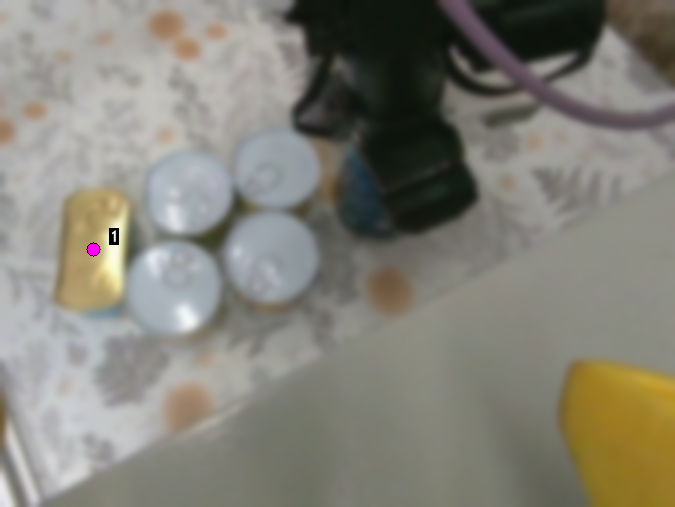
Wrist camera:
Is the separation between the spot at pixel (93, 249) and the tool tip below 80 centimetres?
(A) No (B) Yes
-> B
